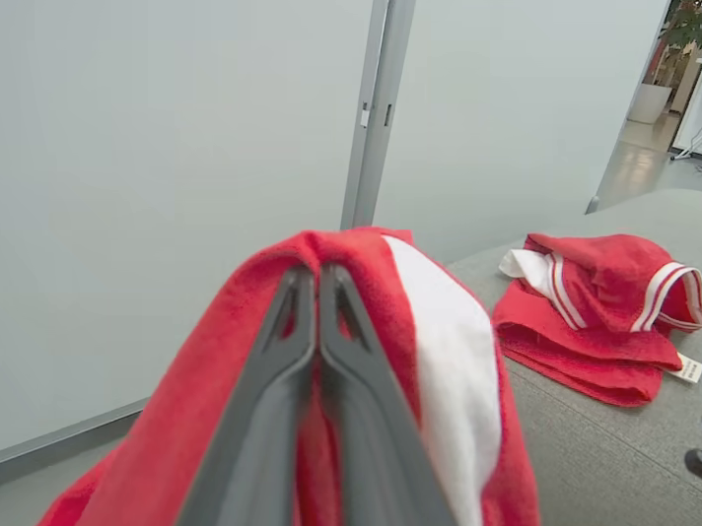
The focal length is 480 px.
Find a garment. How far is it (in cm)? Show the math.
Pixel: (600, 295)
Opposite edges: (561, 382), (632, 235)
Span in pixels = √((632 − 561)² + (382 − 235)²) = 163 px
True span ≈ 15.4 cm
Distance from the camera = focal length × true span / span in pixels = 480 × 15.4 / 163 = 45.3 cm
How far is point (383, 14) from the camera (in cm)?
67.8
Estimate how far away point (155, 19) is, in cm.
49.1
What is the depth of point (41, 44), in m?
0.44
